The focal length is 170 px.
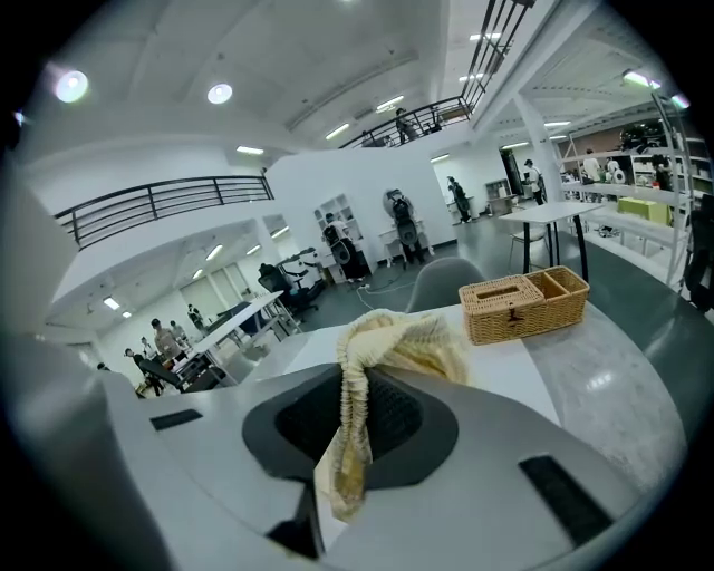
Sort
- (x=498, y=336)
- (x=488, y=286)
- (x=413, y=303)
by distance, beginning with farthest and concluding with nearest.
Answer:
(x=413, y=303) → (x=488, y=286) → (x=498, y=336)

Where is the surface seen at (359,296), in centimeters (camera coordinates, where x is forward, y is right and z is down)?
(284.6, 4.0, 24.4)

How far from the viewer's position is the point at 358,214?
3672mm

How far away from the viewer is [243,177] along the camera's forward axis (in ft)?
11.67

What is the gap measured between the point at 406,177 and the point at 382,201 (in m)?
0.71

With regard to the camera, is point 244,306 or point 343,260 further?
point 343,260

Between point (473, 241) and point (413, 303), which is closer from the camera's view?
point (413, 303)

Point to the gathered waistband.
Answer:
(355,367)

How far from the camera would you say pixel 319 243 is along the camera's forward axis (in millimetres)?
4247

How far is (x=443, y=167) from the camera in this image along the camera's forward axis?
444.2 centimetres

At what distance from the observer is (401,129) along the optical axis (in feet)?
12.55

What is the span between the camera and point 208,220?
2626 mm

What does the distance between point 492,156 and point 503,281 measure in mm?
6458

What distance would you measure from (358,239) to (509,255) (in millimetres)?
2957

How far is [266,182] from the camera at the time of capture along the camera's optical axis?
13.473 ft

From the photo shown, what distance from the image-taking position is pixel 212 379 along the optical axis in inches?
46.08

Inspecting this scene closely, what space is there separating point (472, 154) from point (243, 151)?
25.352ft

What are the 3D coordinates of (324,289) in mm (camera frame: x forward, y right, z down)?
(4096, -821, 188)
